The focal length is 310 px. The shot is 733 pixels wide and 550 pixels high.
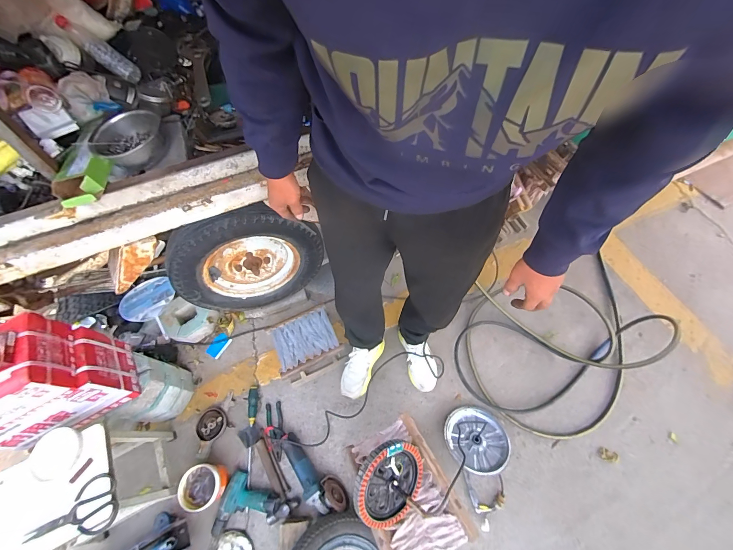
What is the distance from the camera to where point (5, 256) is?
2.540 ft

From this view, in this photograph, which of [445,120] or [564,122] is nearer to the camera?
[564,122]

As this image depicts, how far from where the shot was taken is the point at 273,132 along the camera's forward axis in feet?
1.597

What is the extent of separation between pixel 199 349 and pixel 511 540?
4.185 ft

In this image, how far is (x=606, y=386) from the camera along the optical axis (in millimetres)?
1120

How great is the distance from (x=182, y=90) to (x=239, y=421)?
3.787 ft

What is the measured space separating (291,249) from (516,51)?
3.419 feet

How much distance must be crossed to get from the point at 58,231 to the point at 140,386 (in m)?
0.510

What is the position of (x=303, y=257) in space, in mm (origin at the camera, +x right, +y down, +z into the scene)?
(-233, -66, 1159)

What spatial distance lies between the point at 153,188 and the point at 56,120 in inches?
12.07

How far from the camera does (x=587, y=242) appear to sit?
42.7 cm

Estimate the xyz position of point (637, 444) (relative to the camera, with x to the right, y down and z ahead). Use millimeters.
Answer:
(930, 583, 1082)

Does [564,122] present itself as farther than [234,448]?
No

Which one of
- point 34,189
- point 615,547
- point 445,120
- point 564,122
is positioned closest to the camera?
point 564,122

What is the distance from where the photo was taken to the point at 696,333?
1174mm

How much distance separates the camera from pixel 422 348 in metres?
1.145

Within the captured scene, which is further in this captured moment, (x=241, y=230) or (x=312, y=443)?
(x=312, y=443)

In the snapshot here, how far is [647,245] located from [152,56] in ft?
6.651

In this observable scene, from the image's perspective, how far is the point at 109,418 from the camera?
1.002 metres

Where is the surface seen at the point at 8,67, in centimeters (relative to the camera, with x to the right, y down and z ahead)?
(-93.2, -53.8, 81.8)

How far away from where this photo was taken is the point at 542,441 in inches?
42.55

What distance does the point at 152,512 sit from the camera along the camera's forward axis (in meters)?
1.014

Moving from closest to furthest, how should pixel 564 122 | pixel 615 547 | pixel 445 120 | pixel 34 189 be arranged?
pixel 564 122
pixel 445 120
pixel 34 189
pixel 615 547
